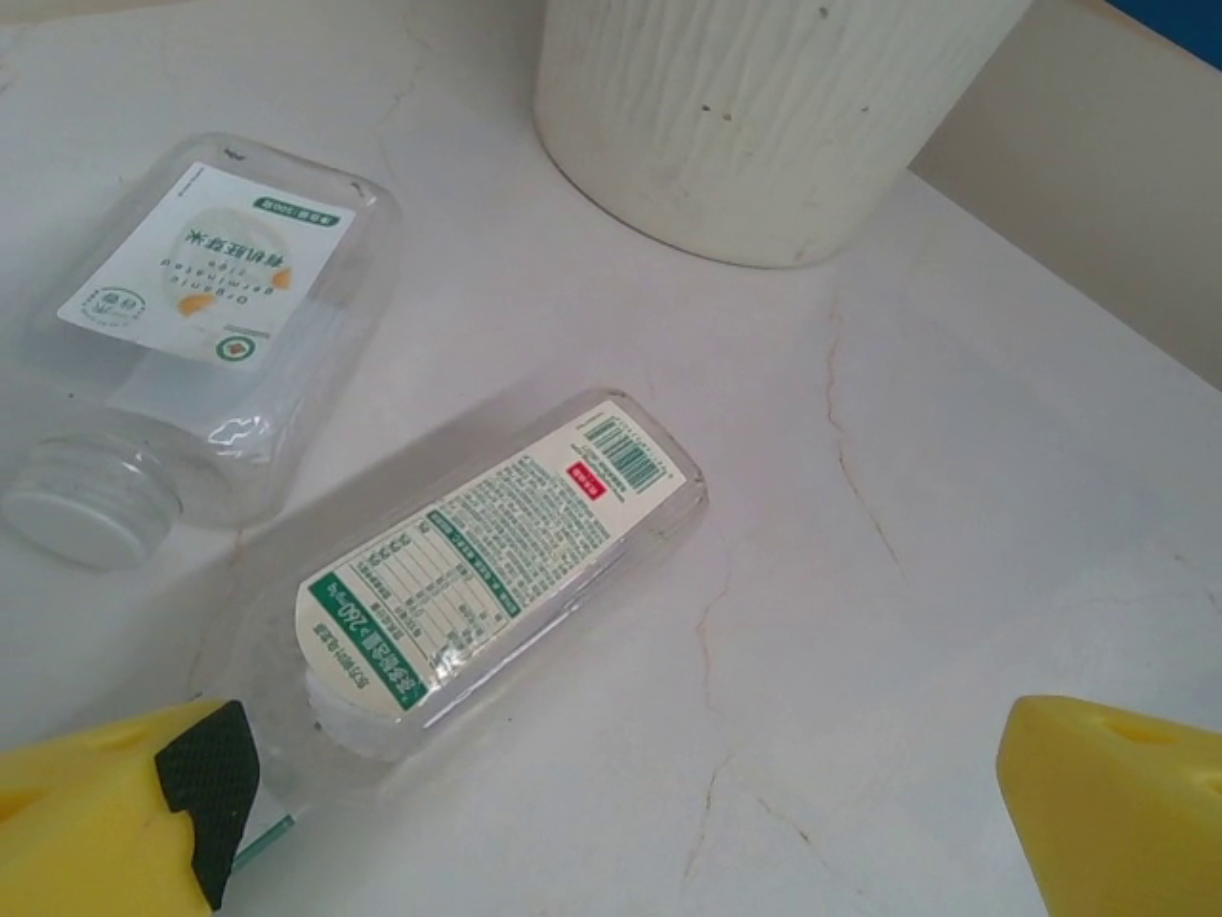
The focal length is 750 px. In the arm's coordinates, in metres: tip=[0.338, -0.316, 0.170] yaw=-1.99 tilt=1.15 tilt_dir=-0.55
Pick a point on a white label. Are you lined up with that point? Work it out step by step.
White label: at (205, 281)
Spot straight below the gripper: (474, 911)
Gap right in the picture ≈ -0.114 m
Gap up in the picture ≈ 0.164 m
Picture right, in the arm's axes = (cos(yaw), sin(yaw)) = (cos(-1.99), sin(-1.99)) = (-0.407, -0.913)
Picture up, in the arm's axes = (-sin(yaw), cos(yaw)) = (0.913, -0.407)
Move = gap right × picture right + gap up × picture up = -0.114 × (-0.407, -0.913) + 0.164 × (0.913, -0.407) = (0.196, 0.037) m
New position = tip + move = (0.338, -0.316) + (0.196, 0.037) = (0.534, -0.279) m
Distance to move = √(0.196² + 0.037²) = 0.199 m
Lined up (within 0.02 m)? 0.199 ≥ 0.02, so no
